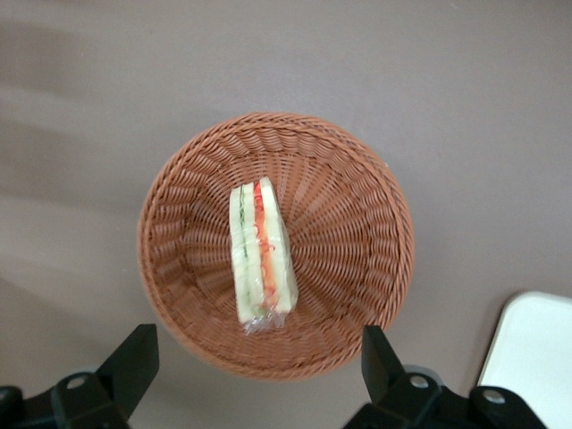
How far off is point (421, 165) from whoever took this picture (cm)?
Approx. 40.5 cm.
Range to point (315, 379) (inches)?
Approx. 17.9 in.
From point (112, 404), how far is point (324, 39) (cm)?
Approx. 39.4 cm.
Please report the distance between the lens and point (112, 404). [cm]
Approx. 8.8 cm.
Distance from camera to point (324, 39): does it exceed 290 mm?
Yes.
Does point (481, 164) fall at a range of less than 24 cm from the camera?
No.
